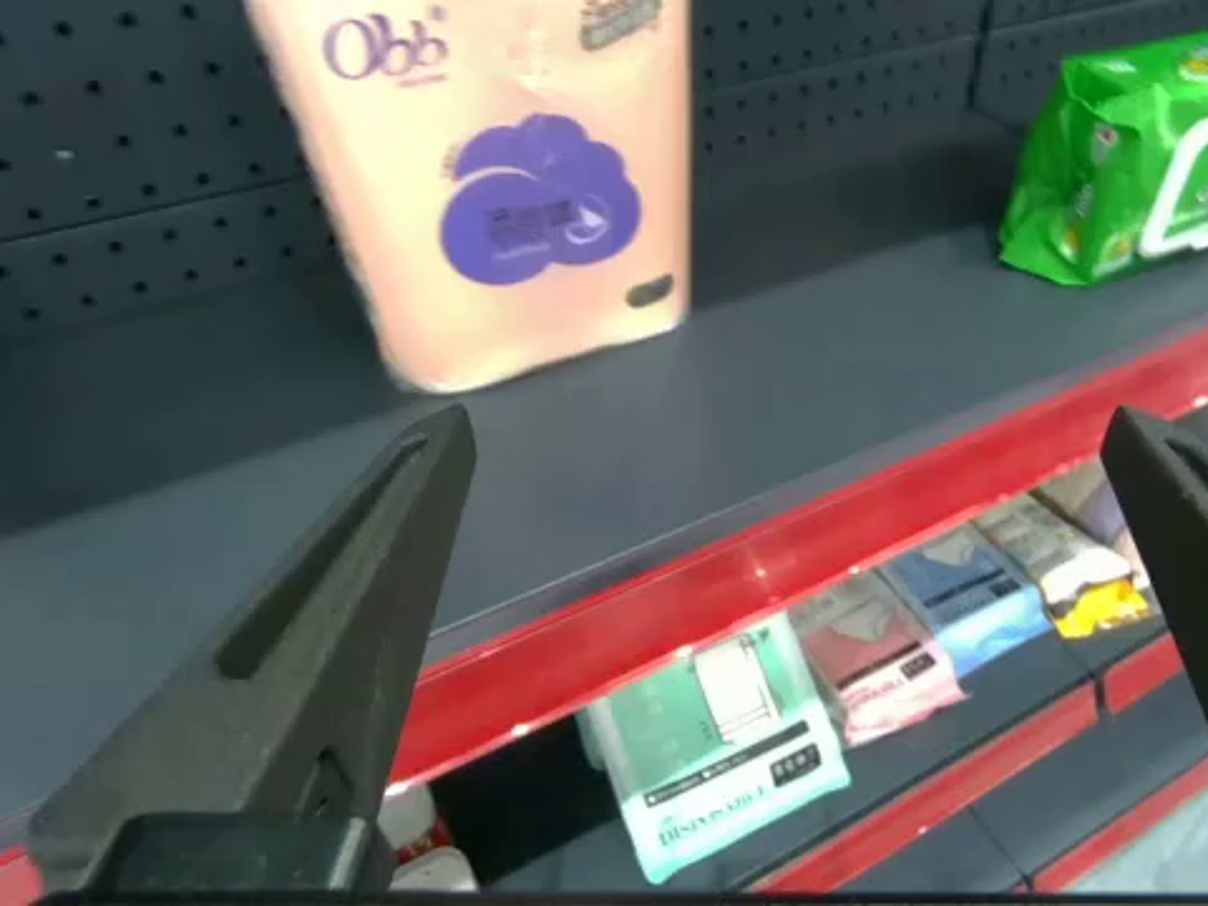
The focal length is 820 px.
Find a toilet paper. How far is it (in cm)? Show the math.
Position in the image: (519, 174)
Edges: (323, 196), (688, 196)
Span in the image = 688 - 323 = 365 px
Physical span ~ 15.8 cm
Depth = focal length * physical span / span in the image = 820 * 15.8 / 365 = 35.5 cm
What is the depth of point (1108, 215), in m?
0.419
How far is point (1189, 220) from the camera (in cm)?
43.7
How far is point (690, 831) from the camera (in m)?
0.622
